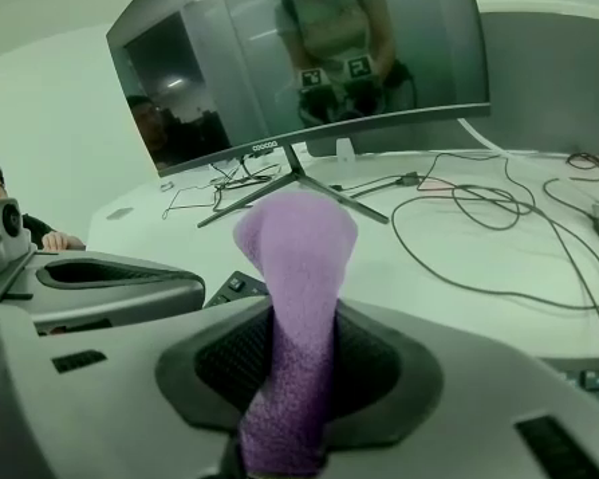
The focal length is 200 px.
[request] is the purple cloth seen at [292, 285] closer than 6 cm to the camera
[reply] nope
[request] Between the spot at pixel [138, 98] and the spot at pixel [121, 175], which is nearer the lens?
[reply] the spot at pixel [138, 98]
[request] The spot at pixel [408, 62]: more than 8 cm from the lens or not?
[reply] yep
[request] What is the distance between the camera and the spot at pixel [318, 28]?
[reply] 15.5 cm
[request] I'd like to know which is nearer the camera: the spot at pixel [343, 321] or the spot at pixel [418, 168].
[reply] the spot at pixel [343, 321]
